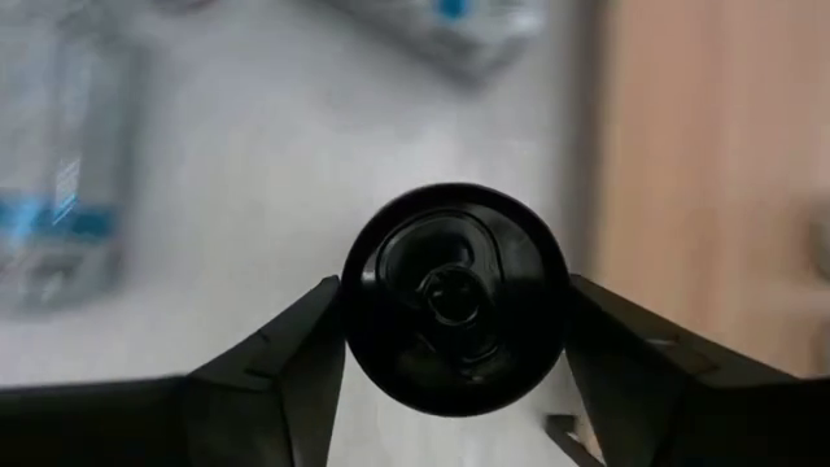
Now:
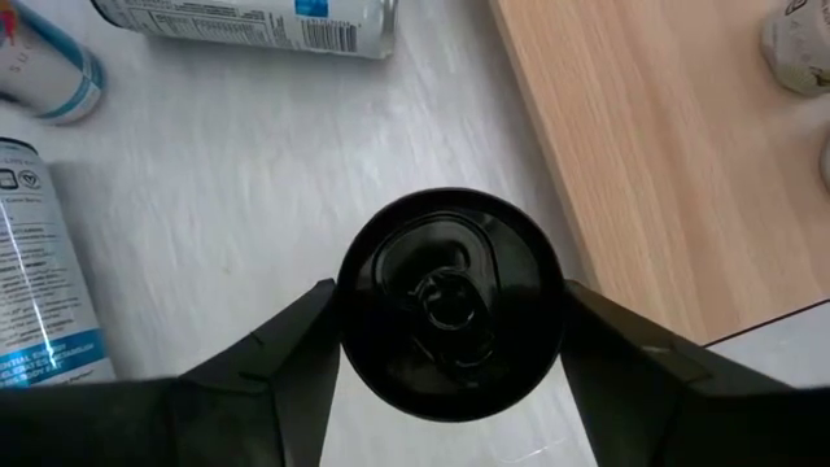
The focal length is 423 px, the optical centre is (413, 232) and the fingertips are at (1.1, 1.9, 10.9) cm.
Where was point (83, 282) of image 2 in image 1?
[119, 159]
